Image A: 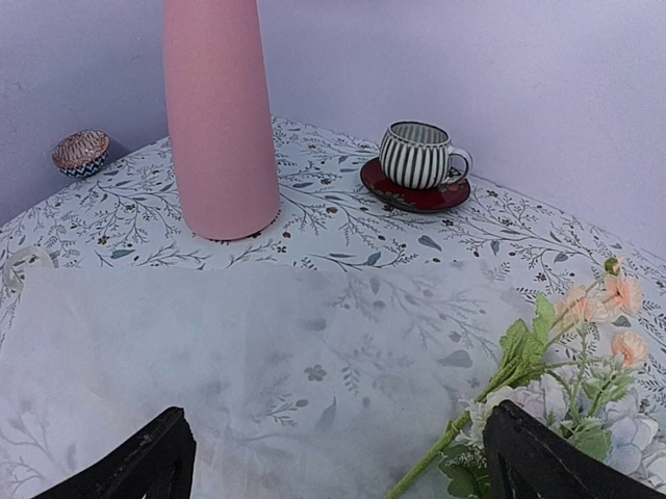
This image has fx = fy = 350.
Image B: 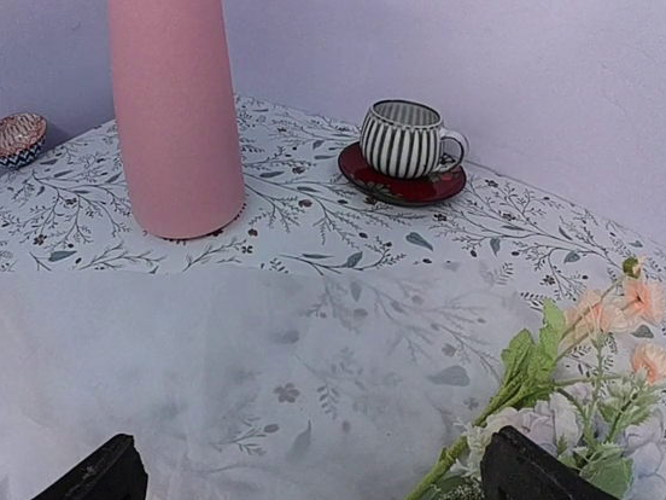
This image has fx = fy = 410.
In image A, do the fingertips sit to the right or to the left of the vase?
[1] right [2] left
1
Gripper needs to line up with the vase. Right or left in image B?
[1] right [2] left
2
